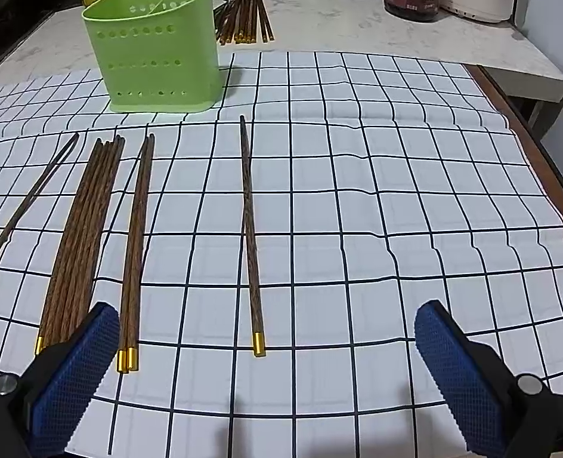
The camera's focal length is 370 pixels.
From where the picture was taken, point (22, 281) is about 267 millimetres away.
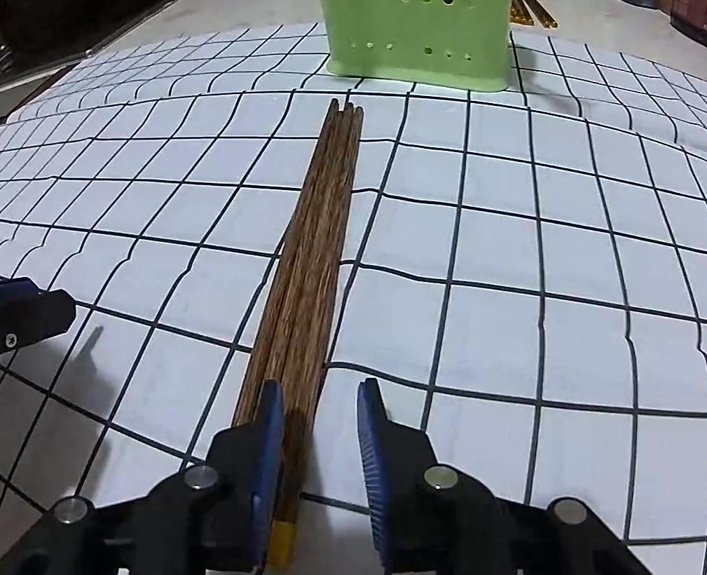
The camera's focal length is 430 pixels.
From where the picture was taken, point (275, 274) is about 182 millimetres away.
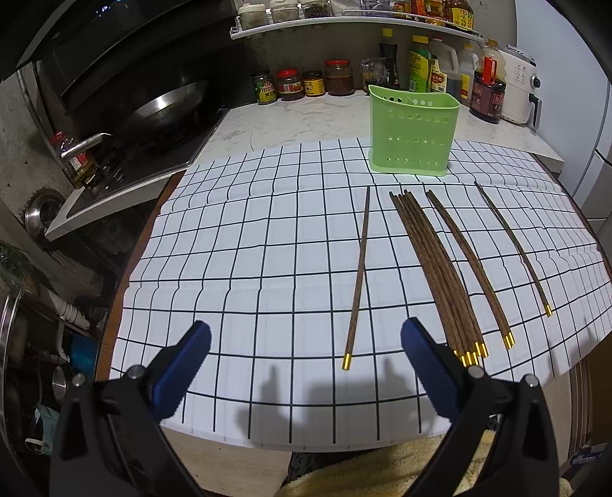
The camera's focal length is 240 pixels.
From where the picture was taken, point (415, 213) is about 296 millimetres away.
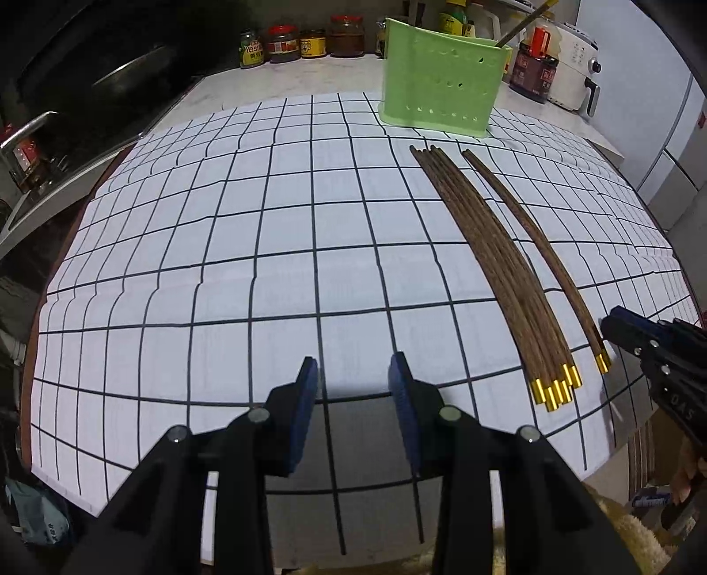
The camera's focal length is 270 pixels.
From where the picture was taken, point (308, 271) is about 168 millimetres away.
